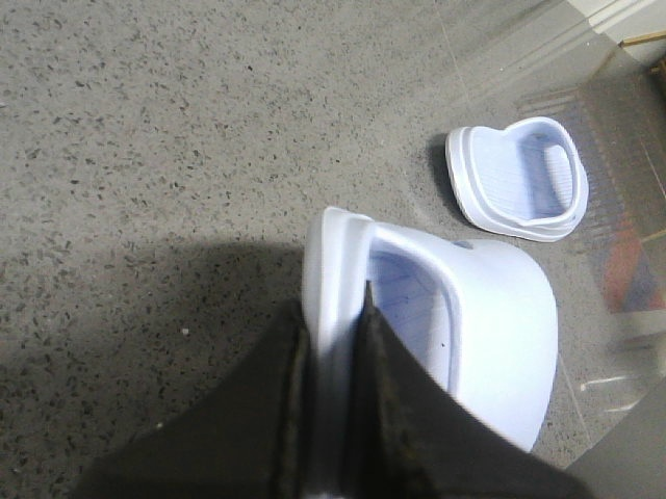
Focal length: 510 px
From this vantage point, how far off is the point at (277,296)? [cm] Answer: 23.7
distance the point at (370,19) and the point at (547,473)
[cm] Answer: 38.8
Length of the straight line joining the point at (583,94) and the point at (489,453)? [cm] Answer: 84.0
